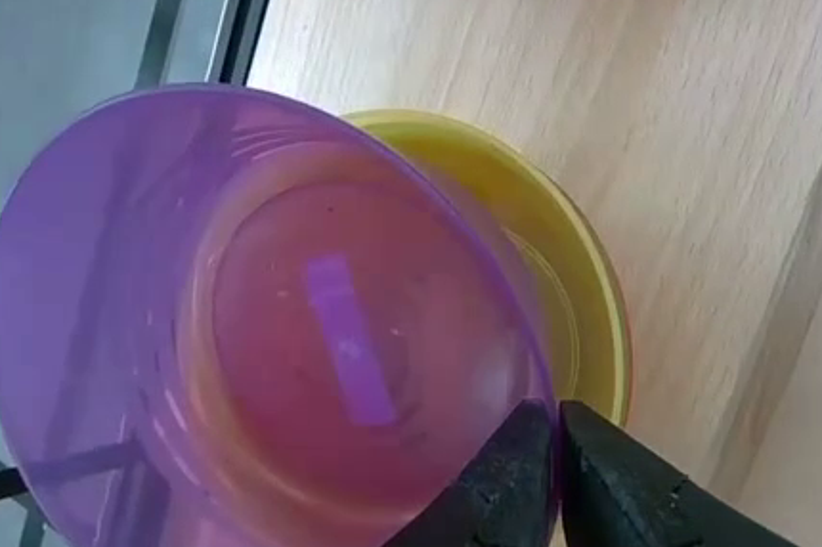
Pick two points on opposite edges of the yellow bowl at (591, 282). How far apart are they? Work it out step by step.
Real size ~ 8.1 cm
Edges: (423, 111), (630, 384)
Size in pixels = sqrt((630 - 423)**2 + (384 - 111)**2) = 343 px
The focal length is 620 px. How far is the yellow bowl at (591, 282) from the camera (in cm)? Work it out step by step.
Distance = focal length * real size / size in pixels = 620 * 8.1 / 343 = 14.6 cm
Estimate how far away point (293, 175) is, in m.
0.128
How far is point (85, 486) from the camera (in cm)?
13.9
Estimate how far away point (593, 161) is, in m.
0.189
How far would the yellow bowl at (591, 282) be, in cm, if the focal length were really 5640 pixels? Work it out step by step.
Distance = focal length * real size / size in pixels = 5640 * 8.1 / 343 = 133.2 cm
